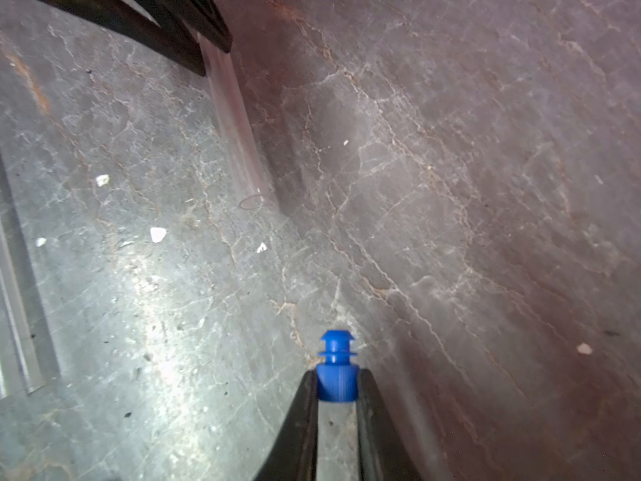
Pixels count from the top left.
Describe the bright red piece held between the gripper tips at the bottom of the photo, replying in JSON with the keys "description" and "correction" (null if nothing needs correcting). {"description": "a small ribbed plastic piece", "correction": "The piece held between the gripper tips is blue, not red."}
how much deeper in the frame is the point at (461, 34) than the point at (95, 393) 49 mm
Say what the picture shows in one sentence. Dark gripper tips hold a small blue ribbed piece above a grey, cracked-looking surface, with a clear tube held by another dark gripper at the top and another clear tubular item lying at the left edge.
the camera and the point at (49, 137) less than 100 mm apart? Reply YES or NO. NO
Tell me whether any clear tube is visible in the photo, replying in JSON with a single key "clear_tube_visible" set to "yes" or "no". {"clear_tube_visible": "yes"}
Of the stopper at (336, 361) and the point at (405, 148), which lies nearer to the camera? the stopper at (336, 361)
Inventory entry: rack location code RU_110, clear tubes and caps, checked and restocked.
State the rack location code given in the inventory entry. The rack location code is RU_110.
